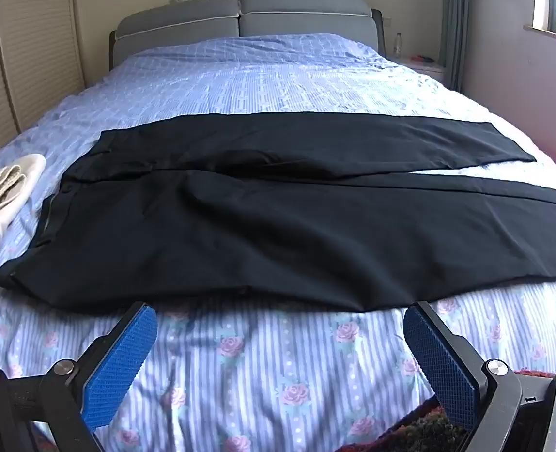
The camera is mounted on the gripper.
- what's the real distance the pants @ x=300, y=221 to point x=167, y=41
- 179.0 centimeters
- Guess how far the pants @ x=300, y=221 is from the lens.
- 35.0 centimeters
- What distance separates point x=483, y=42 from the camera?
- 132.9 centimeters
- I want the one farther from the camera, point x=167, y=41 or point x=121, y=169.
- Point x=167, y=41
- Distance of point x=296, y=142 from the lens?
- 48.2 centimeters
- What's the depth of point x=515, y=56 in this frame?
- 110.8 centimeters
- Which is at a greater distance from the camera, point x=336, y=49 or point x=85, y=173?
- Point x=336, y=49
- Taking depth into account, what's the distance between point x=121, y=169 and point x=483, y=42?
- 212.5 centimeters
